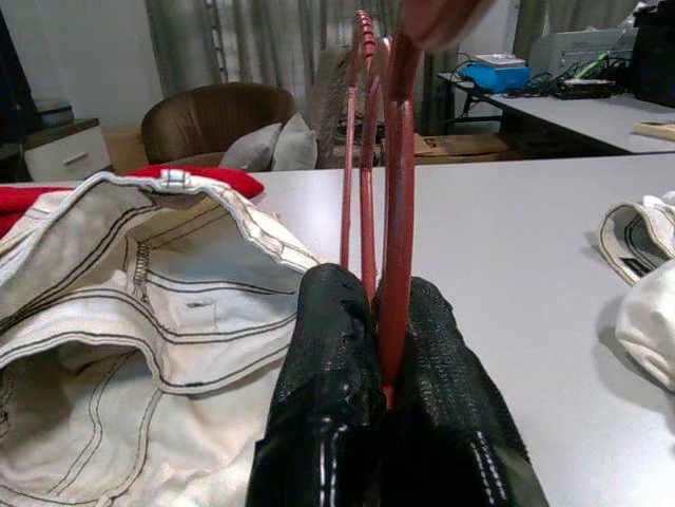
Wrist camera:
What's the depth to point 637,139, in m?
That's 0.803 m.

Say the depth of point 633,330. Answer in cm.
Point 633,330 sits about 28.0 cm away.

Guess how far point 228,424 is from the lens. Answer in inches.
About 9.5 in from the camera.

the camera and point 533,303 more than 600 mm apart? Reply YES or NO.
NO

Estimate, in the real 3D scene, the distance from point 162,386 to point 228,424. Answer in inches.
Close to 1.7 in.

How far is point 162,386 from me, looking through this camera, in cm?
Approximately 22.4 cm.

